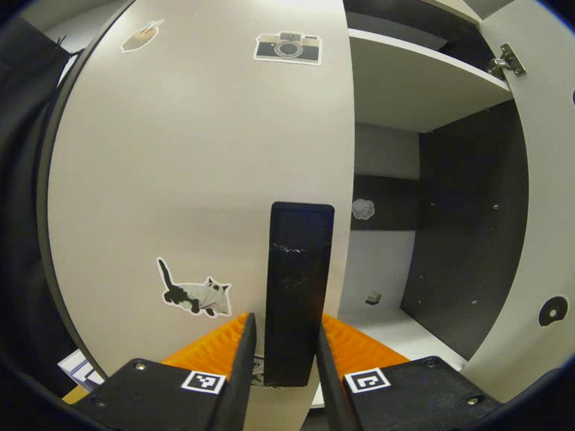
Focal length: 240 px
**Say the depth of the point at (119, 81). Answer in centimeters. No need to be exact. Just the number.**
13

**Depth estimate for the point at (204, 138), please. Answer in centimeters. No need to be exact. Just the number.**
14

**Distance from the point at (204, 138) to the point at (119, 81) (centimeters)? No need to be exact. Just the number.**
11

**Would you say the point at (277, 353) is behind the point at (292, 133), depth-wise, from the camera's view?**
no

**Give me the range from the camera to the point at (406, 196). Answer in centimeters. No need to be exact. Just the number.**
45

